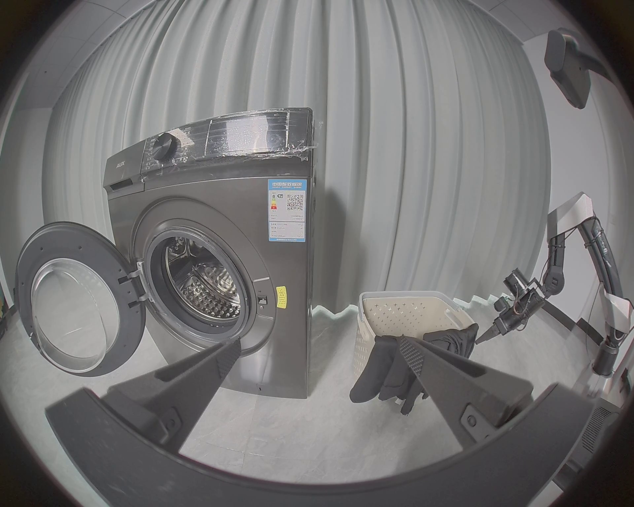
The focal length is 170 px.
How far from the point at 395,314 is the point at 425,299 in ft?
0.469

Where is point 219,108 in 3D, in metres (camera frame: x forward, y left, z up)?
(0.621, 0.486, 0.726)

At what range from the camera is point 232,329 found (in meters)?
0.397

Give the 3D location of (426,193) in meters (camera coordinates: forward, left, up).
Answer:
(0.767, -0.566, 0.307)

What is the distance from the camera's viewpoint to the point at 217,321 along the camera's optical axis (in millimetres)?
476

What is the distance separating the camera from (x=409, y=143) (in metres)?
0.719

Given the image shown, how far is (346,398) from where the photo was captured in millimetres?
525

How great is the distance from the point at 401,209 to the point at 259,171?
0.824m

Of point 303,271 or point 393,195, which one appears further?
point 393,195

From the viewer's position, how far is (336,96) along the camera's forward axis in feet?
2.133

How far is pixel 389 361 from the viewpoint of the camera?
370 mm

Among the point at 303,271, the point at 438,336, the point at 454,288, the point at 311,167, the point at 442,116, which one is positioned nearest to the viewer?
the point at 311,167

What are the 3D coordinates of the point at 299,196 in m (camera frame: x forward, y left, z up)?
(0.282, 0.030, 0.096)

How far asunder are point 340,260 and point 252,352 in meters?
0.605

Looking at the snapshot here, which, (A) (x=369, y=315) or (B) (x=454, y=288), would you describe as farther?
(B) (x=454, y=288)

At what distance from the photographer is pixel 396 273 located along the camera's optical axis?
96.5 centimetres

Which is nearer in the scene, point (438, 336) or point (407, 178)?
point (438, 336)

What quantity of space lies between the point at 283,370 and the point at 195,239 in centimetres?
42.7

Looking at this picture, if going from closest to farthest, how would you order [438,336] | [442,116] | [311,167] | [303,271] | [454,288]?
[311,167], [303,271], [438,336], [442,116], [454,288]

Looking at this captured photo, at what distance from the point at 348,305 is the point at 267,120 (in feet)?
3.389

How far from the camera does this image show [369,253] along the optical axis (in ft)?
3.074

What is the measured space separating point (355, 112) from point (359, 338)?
0.957 meters

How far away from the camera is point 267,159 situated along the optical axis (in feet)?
0.841
